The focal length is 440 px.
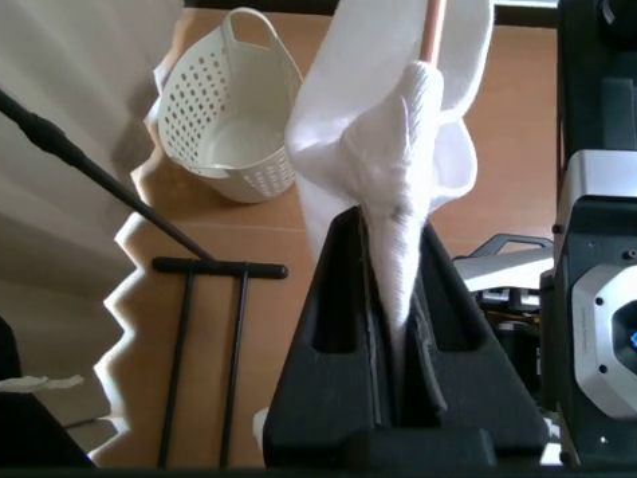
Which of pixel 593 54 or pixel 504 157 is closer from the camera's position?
pixel 593 54

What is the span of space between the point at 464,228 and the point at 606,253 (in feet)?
2.77

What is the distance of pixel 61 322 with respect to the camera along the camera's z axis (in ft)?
3.33

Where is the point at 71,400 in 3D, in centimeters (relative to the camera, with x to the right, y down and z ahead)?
(-57.8, 38.1, 105.6)

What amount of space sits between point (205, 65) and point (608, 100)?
1.02m

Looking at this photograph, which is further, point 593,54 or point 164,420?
point 164,420

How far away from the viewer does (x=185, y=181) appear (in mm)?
1429

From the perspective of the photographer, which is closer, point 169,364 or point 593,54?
point 593,54

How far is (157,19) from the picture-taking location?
128.0 cm

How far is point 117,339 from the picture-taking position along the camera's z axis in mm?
1252

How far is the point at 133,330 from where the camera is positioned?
4.283 ft

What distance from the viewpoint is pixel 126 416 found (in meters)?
1.24

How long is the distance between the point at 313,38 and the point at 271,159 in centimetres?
57.3

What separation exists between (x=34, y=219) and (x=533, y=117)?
135.1cm

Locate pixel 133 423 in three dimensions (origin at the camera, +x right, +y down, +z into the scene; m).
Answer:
(-0.509, 0.510, 1.231)

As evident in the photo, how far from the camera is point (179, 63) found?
1.14m

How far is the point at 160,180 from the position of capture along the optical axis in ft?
4.74

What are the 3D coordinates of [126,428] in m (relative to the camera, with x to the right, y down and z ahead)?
(-0.526, 0.523, 1.229)

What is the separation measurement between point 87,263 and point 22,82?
1.441 ft

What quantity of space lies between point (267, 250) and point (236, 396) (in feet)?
1.38

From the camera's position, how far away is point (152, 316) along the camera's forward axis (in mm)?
1310
